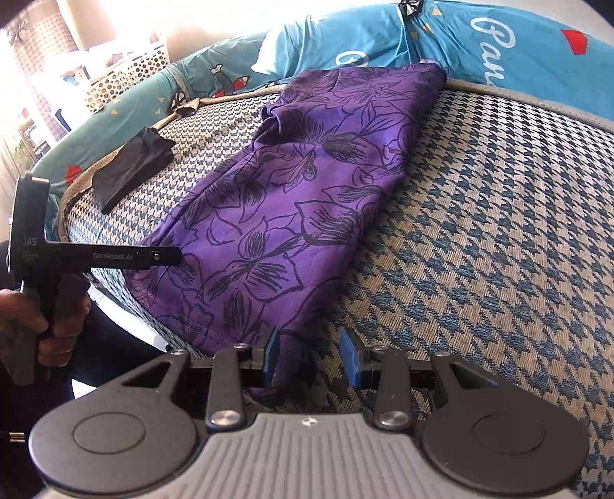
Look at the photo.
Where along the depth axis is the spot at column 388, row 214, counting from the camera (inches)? 9.7 inches.
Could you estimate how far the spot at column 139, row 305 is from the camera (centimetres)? 26.2 centimetres.
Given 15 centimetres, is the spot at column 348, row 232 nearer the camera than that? No.
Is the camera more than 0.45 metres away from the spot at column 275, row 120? No.
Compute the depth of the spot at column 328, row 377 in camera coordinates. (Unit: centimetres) 17.3 centimetres.
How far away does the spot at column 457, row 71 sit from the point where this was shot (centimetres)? 37.6 centimetres.
